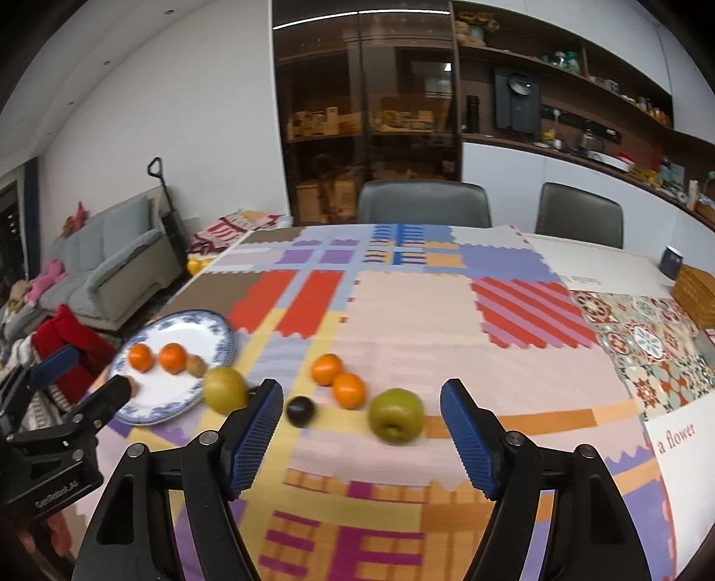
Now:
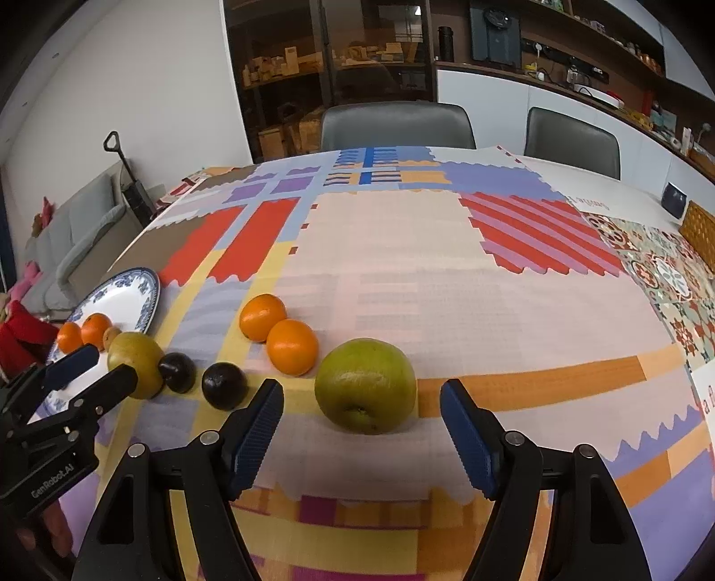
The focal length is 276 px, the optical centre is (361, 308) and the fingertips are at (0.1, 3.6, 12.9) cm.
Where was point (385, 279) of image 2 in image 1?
[410, 349]
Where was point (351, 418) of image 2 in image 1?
[388, 432]
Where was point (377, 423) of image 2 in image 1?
[403, 435]
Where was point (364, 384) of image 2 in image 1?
[397, 412]
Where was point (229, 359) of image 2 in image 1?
[305, 394]
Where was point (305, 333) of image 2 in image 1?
[359, 382]
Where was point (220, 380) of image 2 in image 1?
[303, 408]
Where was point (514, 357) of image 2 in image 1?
[492, 406]
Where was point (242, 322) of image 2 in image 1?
[313, 371]
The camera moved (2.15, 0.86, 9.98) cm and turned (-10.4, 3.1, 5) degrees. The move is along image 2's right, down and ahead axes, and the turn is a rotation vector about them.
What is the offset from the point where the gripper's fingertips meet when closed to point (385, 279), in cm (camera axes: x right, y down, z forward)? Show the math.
In image 1: (410, 349)
Lens distortion: small
Corrected for the turn = (410, 349) rotated by (10.4, -3.1, -5) degrees = (395, 295)
Parallax in y = 295 - 279 = 16 px
Pixels from centre = 295 - 308 = -13 px
Depth = (focal length · move down - pixels from centre · move ahead) / parallax = (276 · 0.86 - (-13) · 9.98) / 16 = (237.36 - (-129.74)) / 16 = 367.1 / 16 = 22.9 cm
Right of the camera = (x - centre x) · depth / focal length = (385 - 361) · 22.9 / 276 = 2.0 cm
Down from the camera = (y - centre y) · depth / focal length = (279 - 308) · 22.9 / 276 = -2.4 cm
From the fingertips = (right, down, depth) - fingertips = (2.0, -2.4, 22.9) - (0.1, 3.6, 12.9) = (1.9, -6.0, 10.0) cm
Between the fingers? no
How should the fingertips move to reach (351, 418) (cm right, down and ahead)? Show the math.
In image 1: (388, 432)
Lens distortion: too large to triangulate
Depth by eye ≈ 11.8 cm
Right of the camera ≈ -0.5 cm
Down from the camera ≈ 5.0 cm
From the fingertips = (right, down, depth) - fingertips = (-0.5, 5.0, 11.8) - (0.1, 3.6, 12.9) = (-0.6, 1.4, -1.1) cm
Between the fingers? yes
